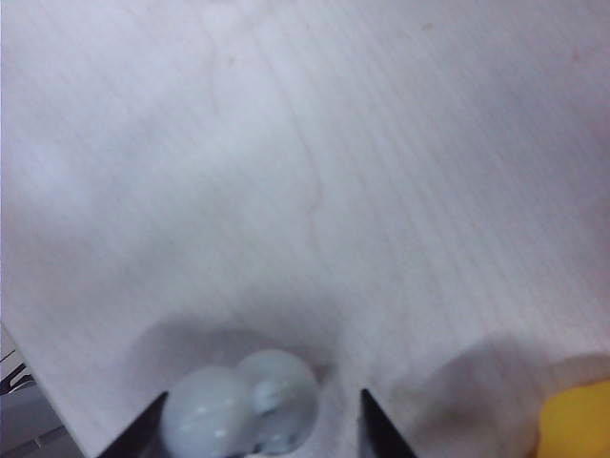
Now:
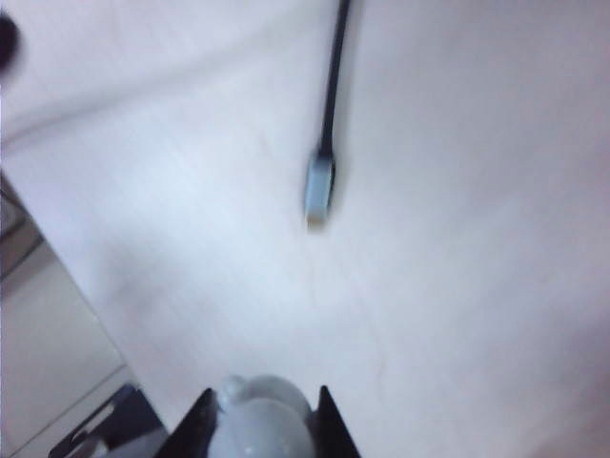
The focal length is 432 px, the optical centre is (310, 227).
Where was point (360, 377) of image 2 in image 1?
[284, 225]
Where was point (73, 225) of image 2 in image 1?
out of view
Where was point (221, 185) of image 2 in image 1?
out of view
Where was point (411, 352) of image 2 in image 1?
[361, 187]
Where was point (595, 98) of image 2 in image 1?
out of view
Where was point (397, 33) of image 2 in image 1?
out of view
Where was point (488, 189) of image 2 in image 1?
out of view
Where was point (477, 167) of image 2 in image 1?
out of view
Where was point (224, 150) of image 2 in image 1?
out of view
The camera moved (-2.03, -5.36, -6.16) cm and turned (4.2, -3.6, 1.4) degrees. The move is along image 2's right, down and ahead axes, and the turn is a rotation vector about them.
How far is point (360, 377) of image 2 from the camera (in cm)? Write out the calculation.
Match in image 1: (284, 225)
Lens distortion: small
With the camera's turn undone = (284, 225) rotated by (-4.2, 3.6, -1.4) degrees = (312, 257)
Disparity in y = 257 − 377 = -120 px
Pixels from centre = 257 − 227 = 30 px
Depth = (focal length × move down − pixels from centre × move ahead) ÷ disparity = (432 × (-5.36) − 30 × (-6.16)) ÷ (-120) = (-2315.52 − (-184.8)) ÷ (-120) = -2130.72 ÷ (-120) = 17.8 cm
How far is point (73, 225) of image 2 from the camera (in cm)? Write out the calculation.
Match in image 1: out of view, so can't triangulate
Depth ≈ 20.5 cm
